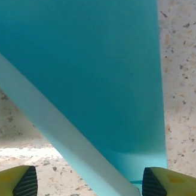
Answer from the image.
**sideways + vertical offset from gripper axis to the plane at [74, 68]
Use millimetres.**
7 to the left, then 35 up

